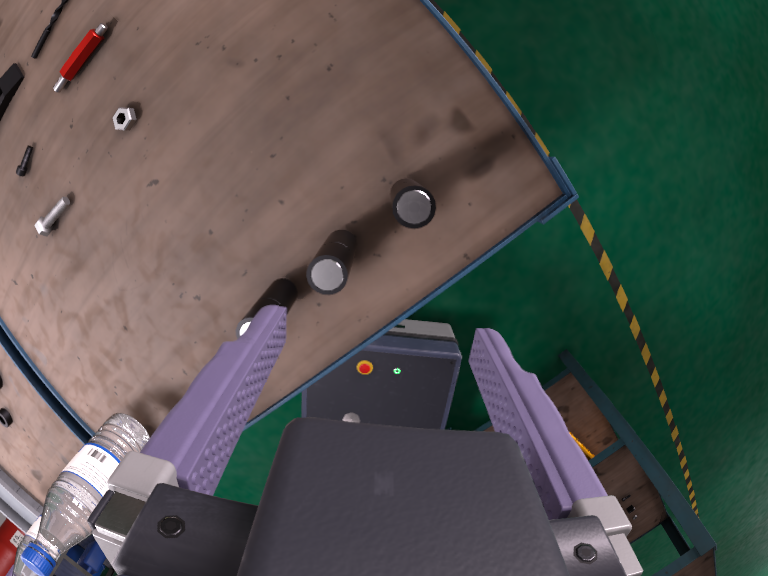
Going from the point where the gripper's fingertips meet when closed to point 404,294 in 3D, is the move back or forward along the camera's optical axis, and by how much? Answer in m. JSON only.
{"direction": "forward", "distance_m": 0.159}

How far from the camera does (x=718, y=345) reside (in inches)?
57.44

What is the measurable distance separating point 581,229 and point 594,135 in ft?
1.133

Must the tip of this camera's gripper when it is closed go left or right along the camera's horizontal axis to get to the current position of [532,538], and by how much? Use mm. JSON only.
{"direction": "right", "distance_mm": 16}

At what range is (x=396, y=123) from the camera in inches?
11.09

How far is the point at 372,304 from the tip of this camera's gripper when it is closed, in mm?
162

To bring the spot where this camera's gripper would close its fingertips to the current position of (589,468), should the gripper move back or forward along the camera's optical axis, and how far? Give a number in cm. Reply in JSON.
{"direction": "back", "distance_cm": 8.4}

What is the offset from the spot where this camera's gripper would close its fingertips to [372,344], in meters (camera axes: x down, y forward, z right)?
(0.146, 0.985, -0.032)

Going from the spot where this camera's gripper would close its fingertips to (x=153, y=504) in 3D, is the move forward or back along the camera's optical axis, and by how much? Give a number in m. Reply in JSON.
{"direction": "back", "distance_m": 0.118}

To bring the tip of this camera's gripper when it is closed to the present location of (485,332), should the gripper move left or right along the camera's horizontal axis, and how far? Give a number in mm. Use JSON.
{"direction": "right", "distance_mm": 45}

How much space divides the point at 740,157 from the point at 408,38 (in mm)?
1844

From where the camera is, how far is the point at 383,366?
3.823 feet

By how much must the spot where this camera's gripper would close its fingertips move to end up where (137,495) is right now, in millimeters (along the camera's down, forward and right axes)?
(20, -109, -46)

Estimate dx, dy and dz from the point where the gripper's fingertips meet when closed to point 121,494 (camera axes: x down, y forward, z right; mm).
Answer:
(20, -110, -49)

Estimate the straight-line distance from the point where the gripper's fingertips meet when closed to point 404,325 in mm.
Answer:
1147

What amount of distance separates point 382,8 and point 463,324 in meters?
1.240

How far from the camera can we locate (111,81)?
10.27 inches

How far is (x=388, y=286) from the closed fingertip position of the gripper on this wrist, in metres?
0.158

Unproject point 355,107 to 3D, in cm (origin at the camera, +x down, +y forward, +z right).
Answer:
(-13.7, 27.8, -2.2)

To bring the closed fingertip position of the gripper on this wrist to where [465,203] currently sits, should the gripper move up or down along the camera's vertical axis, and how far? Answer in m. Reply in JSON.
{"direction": "up", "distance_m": 0.087}
